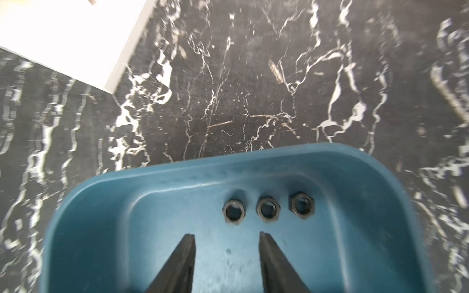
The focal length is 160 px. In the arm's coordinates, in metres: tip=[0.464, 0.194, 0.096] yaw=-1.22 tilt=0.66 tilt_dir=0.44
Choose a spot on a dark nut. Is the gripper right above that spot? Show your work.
Dark nut: at (267, 209)
Going straight down, the gripper lands at: (233, 218)
Error right in the image ~ 0.034 m
Error up in the image ~ 0.009 m
Image right, in the arm's axes = (cos(yaw), sin(yaw)) = (cos(-1.22), sin(-1.22)) = (0.344, -0.939)
Image up, in the arm's axes = (-sin(yaw), cos(yaw)) = (0.939, 0.344)
Move = error right * image right + error up * image up = 0.034 * (0.344, -0.939) + 0.009 * (0.939, 0.344) = (0.020, -0.029) m
Target = tip + move = (0.464, 0.194) + (0.020, -0.029) = (0.484, 0.165) m
Length of the move = sqrt(0.020**2 + (-0.029)**2) = 0.035 m
Lined up (within 0.02 m)? 0.035 >= 0.02, so no
